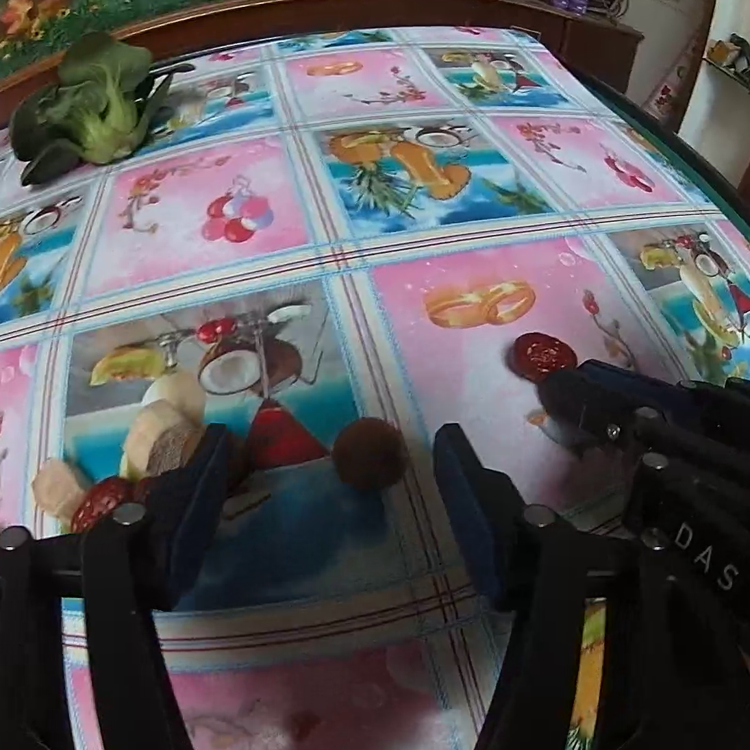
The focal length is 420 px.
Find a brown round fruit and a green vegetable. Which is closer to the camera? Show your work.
Brown round fruit: at (368, 449), depth ≈ 12.5 cm
Green vegetable: at (94, 118), depth ≈ 23.8 cm
Compare the depths: 12.5 < 23.8
Closer to the camera: brown round fruit
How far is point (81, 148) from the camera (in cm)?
26.1
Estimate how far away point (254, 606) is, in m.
0.109
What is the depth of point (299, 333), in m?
0.170
